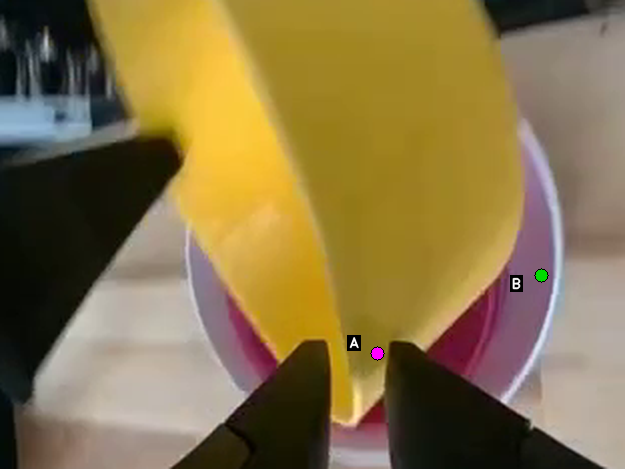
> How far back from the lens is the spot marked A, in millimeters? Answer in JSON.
{"value_mm": 103}
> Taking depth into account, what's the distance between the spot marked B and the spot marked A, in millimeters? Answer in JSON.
{"value_mm": 126}
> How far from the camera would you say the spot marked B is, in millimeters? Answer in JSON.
{"value_mm": 211}
